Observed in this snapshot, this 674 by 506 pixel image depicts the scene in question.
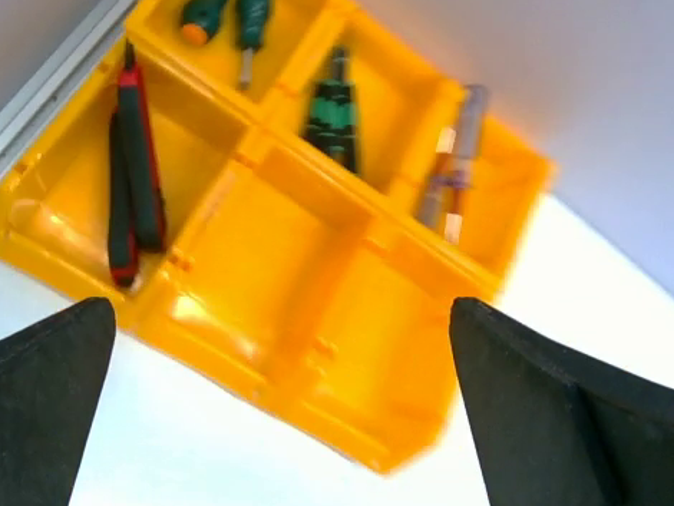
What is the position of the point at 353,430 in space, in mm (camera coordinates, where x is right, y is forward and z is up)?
(13, 469, -148)

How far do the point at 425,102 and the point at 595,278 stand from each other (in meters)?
0.310

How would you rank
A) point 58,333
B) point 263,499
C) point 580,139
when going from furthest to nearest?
point 580,139 → point 263,499 → point 58,333

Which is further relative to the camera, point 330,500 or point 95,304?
point 330,500

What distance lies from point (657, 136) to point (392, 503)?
1.285 feet

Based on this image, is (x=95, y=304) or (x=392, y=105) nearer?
(x=95, y=304)

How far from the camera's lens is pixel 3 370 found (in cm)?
9.2

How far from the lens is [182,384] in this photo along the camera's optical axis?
0.454 m

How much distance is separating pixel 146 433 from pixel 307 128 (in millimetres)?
294

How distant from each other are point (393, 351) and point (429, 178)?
16.9cm

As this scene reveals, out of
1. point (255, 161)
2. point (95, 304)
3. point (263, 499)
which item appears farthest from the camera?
point (263, 499)

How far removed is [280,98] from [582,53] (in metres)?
0.238

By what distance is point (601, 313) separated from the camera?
668mm

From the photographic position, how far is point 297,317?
1.574ft

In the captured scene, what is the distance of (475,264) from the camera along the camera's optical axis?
1.640 ft

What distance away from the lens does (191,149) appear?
1.573ft

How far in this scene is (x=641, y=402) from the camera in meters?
0.078

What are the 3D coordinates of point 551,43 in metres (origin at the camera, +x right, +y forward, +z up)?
(0.168, 0.446, 0.164)

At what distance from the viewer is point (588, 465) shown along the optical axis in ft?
0.264

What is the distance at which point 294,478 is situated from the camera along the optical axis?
48.1cm

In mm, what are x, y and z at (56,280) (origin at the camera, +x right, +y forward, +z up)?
(-203, 392, -20)

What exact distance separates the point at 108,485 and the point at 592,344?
1.729 ft

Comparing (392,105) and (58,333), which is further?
(392,105)
